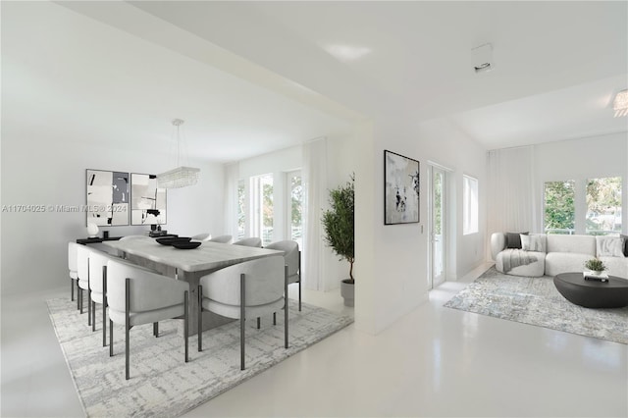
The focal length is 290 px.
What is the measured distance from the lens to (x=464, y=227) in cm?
569

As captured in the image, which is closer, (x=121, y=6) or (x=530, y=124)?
(x=121, y=6)

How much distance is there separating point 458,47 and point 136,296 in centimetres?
306

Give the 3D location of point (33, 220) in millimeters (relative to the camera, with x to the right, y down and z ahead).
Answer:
(-4472, 180, 4562)

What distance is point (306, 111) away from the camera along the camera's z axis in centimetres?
360

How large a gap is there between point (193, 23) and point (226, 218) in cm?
576

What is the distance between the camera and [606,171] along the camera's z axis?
5535mm

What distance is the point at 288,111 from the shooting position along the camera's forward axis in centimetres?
360

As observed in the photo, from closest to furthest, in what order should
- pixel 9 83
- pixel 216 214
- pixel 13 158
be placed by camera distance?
pixel 9 83 < pixel 13 158 < pixel 216 214

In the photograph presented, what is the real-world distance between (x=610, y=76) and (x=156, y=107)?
454cm

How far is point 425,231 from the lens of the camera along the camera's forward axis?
3.93 meters

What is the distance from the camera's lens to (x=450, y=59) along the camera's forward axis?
7.63 ft

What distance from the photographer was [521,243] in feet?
19.5

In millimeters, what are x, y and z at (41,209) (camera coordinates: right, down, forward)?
(-4403, 8, 4621)

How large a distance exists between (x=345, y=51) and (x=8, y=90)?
11.4 feet

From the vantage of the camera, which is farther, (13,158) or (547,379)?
(13,158)

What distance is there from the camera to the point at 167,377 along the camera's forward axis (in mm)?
2104

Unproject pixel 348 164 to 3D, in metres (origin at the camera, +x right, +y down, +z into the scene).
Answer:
(0.57, -0.73, 4.66)

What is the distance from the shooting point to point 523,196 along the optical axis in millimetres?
6445

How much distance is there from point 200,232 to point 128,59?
188 inches

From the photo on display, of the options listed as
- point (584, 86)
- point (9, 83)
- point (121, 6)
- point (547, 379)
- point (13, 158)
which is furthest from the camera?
point (13, 158)

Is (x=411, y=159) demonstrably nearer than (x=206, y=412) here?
No

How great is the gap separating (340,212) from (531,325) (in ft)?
8.10
